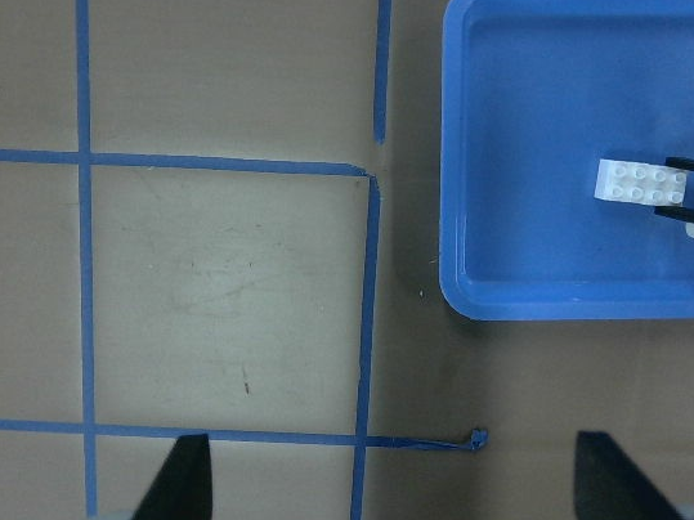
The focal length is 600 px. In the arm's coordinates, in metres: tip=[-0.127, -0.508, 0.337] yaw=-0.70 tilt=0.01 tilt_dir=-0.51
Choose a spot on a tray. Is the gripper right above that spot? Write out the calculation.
Tray: at (573, 68)
Going straight down, the gripper lands at: (364, 247)
Error right in the picture: about 0.170 m
Error up in the picture: about 0.142 m
Picture right, in the arm's axes = (cos(yaw), sin(yaw)) = (cos(-0.70), sin(-0.70)) = (0.765, -0.644)
Picture up, in the arm's axes = (-sin(yaw), cos(yaw)) = (0.644, 0.765)
Move = error right * picture right + error up * picture up = 0.170 * (0.765, -0.644) + 0.142 * (0.644, 0.765) = (0.221, -0.001) m
Goal = tip + move = (-0.127, -0.508) + (0.221, -0.001) = (0.094, -0.509) m
Distance to move = sqrt(0.221^2 + (-0.001)^2) = 0.221 m
Lined up (within 0.02 m)? 0.221 >= 0.02, so no
